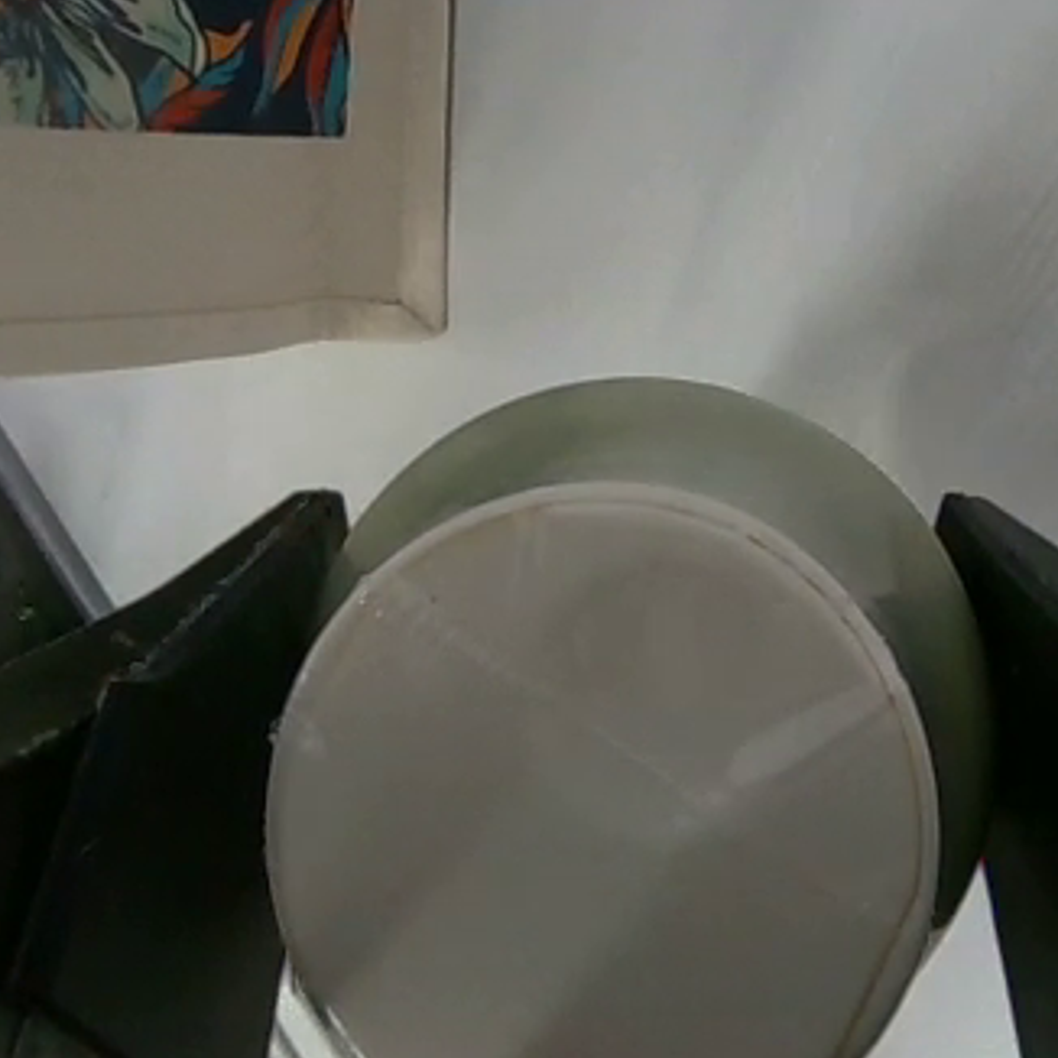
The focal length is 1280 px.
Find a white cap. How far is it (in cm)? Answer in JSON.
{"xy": [602, 799], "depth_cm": 9.1}
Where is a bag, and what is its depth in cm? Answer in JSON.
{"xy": [63, 82], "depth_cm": 26.6}
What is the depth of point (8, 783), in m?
0.071
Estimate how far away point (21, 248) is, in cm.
26.8
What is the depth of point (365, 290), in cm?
35.4
